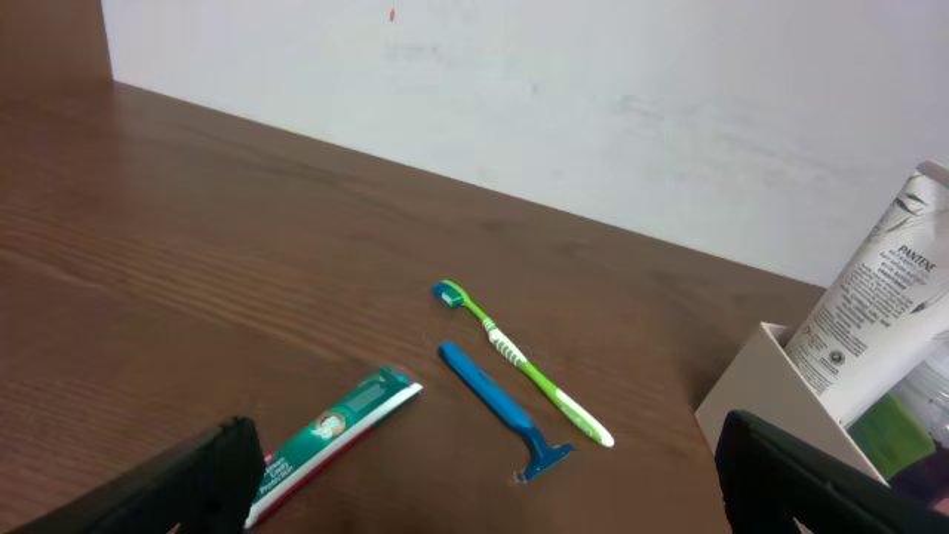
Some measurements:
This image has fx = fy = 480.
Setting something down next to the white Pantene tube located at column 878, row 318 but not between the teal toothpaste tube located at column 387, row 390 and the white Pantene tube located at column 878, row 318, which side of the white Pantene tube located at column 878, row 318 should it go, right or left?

right

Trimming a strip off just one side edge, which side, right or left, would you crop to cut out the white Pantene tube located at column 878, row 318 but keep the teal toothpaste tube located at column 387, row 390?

right

